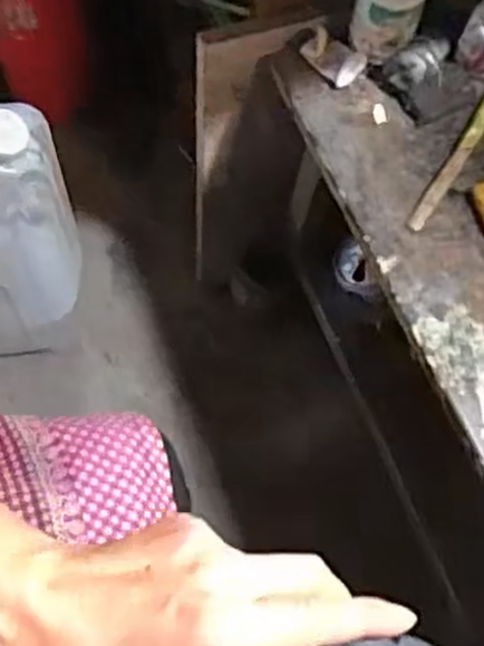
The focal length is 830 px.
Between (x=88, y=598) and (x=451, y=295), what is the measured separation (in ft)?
1.190

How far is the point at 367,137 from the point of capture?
0.626m

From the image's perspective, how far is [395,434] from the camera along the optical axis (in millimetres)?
965

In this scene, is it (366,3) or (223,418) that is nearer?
(366,3)

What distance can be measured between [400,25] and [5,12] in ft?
1.572

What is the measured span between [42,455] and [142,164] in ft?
2.228

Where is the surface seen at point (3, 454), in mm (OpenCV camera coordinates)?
(-135, 73, 470)

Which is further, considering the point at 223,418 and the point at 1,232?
the point at 223,418

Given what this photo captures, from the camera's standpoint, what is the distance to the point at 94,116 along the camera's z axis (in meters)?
1.108

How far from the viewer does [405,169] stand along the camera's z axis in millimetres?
621

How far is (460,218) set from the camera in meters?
0.608

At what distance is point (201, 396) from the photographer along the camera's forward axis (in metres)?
1.001

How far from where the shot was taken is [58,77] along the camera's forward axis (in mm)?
1086

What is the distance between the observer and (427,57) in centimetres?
62.3

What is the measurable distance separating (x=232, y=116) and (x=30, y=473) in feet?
1.297

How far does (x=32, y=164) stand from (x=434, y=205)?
1.128 feet

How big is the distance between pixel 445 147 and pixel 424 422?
41.0 cm

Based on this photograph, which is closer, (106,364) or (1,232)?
(1,232)

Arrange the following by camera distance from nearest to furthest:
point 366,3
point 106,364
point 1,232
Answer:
point 366,3, point 1,232, point 106,364

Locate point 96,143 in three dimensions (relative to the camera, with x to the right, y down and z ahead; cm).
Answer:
(-19.8, -24.5, 111.1)

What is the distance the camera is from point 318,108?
63.6 cm

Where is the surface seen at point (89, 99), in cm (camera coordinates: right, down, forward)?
(-20.6, -30.2, 110.0)

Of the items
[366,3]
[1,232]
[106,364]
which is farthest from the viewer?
[106,364]
